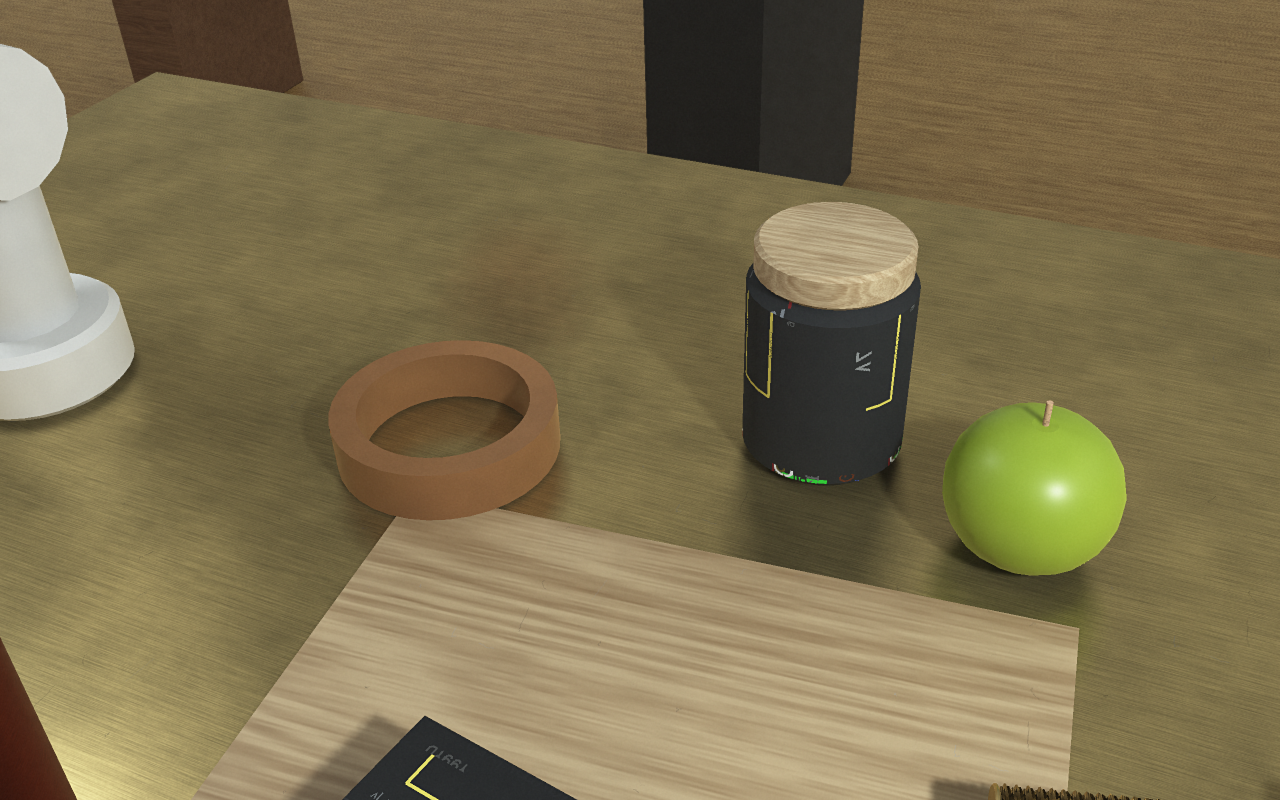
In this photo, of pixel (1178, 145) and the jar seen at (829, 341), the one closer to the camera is the jar seen at (829, 341).
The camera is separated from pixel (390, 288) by 680 millimeters.
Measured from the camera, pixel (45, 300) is 582 millimeters away.
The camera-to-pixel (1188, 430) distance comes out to 561 millimeters.
